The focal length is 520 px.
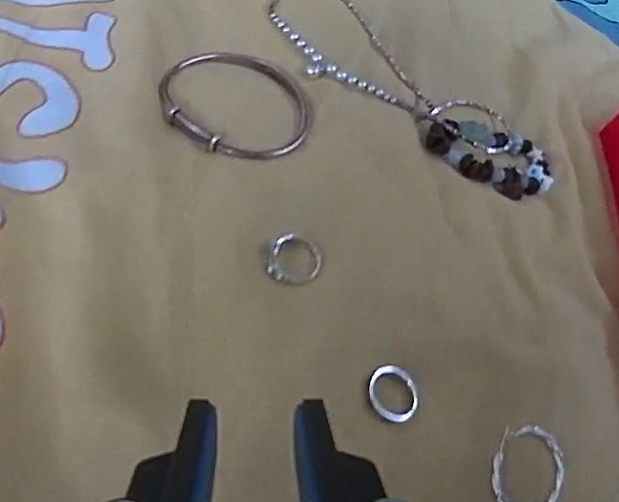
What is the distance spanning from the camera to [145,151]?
0.646ft

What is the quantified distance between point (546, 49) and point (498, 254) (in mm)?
208

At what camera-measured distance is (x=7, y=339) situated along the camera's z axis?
0.140 metres

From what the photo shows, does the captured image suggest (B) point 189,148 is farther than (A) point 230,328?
Yes

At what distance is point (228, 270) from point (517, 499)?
14.7cm

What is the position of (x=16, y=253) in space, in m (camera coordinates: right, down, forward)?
(-0.098, 0.000, 0.154)

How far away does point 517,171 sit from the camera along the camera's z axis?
0.859 feet

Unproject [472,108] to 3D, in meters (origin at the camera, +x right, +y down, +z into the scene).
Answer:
(0.093, -0.081, 0.276)

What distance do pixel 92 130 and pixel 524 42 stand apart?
0.298 m

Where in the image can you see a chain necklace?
(339, 49)

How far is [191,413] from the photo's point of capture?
0.352ft

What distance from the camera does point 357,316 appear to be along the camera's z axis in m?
0.194

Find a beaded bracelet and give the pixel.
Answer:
(495, 150)

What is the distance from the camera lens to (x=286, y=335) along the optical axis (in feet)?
0.591

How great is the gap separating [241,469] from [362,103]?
181mm

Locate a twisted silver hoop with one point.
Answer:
(526, 472)

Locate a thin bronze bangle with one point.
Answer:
(235, 104)

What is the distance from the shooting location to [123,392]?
0.484 feet

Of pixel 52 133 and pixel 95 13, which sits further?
pixel 95 13

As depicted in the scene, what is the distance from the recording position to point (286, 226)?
20.3cm

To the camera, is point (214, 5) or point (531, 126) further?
point (531, 126)
